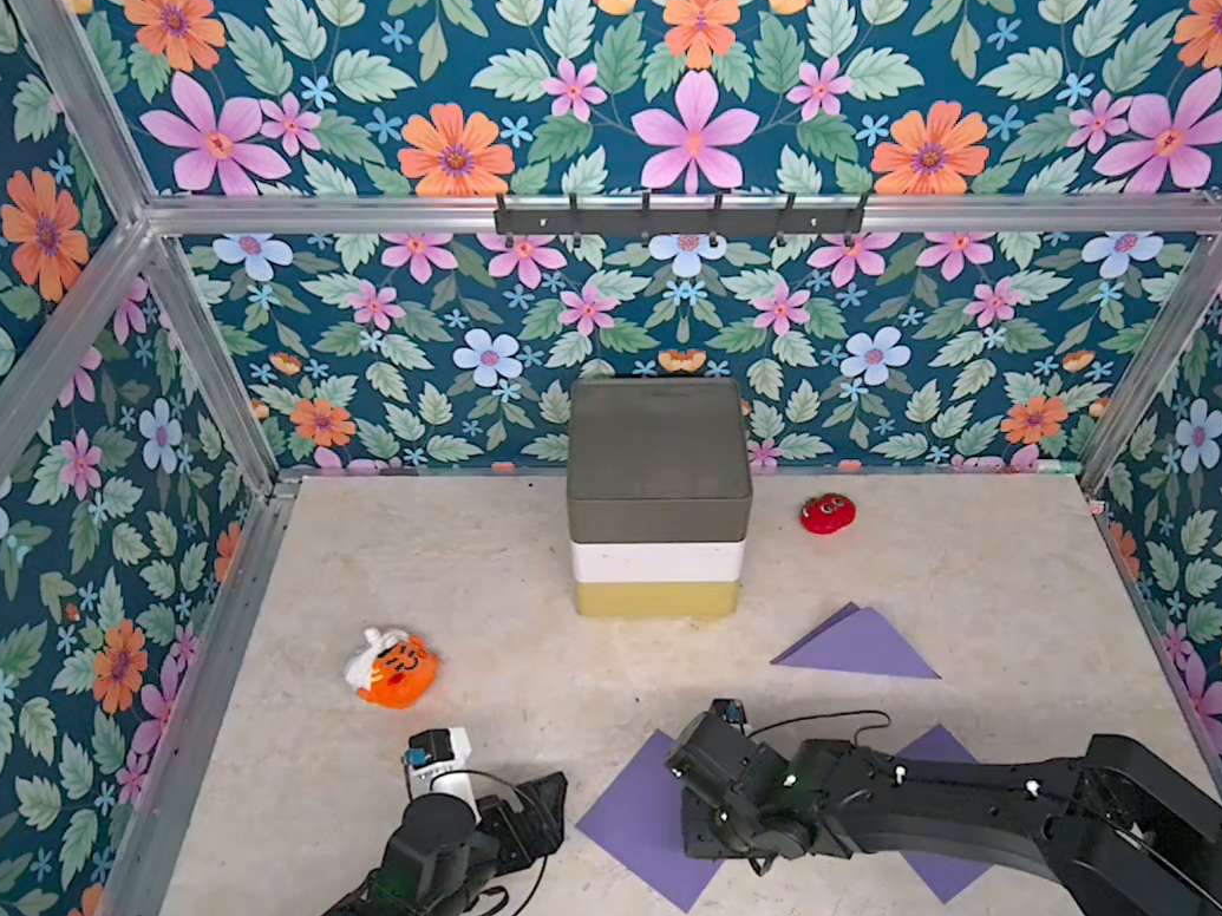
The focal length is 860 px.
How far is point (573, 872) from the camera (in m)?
0.88
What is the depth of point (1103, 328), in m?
1.08
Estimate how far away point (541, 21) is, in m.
0.81
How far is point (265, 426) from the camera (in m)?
1.21
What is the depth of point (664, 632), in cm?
106.1
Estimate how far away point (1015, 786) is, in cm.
52.7
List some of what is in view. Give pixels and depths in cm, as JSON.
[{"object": "grey white yellow stacked box", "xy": [661, 469], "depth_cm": 118.9}, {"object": "orange tiger plush toy", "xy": [392, 669], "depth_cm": 96.4}, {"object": "small red toy", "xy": [825, 516], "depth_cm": 113.9}]
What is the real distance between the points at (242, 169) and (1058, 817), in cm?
96.7
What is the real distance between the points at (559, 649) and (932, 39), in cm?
74.4
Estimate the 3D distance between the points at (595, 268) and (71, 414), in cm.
57.9
